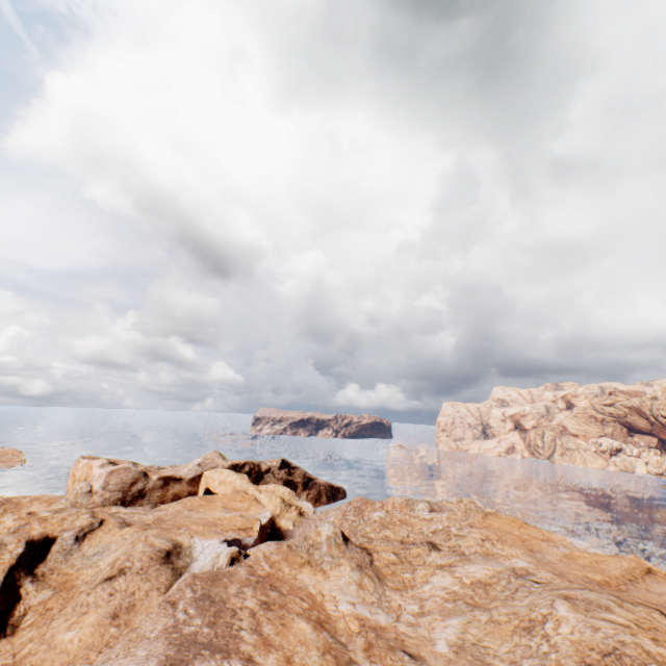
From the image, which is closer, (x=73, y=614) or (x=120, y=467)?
(x=73, y=614)

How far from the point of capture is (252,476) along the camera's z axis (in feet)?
213

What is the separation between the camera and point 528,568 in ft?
79.9

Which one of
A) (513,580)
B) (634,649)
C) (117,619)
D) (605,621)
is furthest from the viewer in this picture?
(513,580)

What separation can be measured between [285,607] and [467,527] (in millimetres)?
19446

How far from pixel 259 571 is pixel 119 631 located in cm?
774

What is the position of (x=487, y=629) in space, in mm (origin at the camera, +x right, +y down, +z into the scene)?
(8215, 15739, 17703)

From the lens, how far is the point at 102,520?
29984 millimetres

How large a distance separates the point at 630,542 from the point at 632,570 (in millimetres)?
53487

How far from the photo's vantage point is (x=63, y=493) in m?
69.4

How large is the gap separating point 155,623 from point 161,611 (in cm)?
87

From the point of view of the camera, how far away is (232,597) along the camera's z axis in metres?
18.2

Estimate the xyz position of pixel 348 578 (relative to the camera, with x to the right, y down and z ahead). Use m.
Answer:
(1.03, 16.69, 22.67)

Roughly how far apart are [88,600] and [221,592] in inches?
346

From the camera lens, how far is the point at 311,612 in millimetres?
18828

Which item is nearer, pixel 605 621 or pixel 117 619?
pixel 605 621

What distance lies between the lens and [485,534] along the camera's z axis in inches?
1144

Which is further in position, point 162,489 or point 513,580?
point 162,489

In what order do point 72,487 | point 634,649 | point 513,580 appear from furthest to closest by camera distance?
point 72,487 → point 513,580 → point 634,649

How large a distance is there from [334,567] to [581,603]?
47.7 ft

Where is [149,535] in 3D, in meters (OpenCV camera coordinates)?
(-13.77, 15.18, 24.97)

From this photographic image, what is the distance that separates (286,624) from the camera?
17.1 m

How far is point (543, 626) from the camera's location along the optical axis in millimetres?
16625
